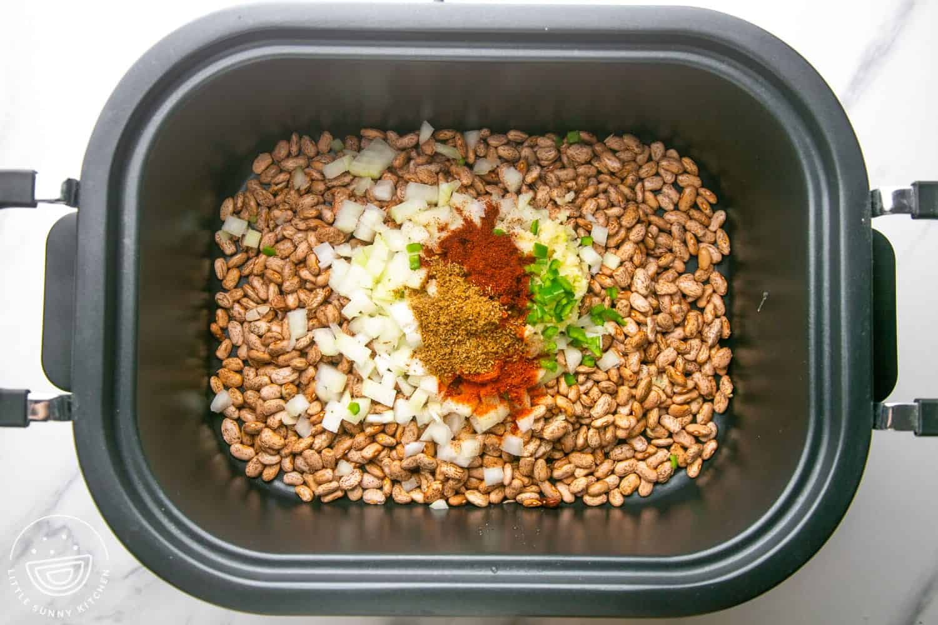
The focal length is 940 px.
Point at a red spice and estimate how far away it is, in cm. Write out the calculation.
Location: (489, 260)
Endpoints: (459, 226), (526, 304)
Apparent size = √((526 − 459)² + (304 − 226)²) = 103 px
Real size ≈ 5.3 cm
Distance = focal length × real size / apparent size = 940 × 5.3 / 103 = 48.4 cm
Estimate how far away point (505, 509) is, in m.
0.50
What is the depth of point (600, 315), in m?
0.50
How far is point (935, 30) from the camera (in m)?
0.52
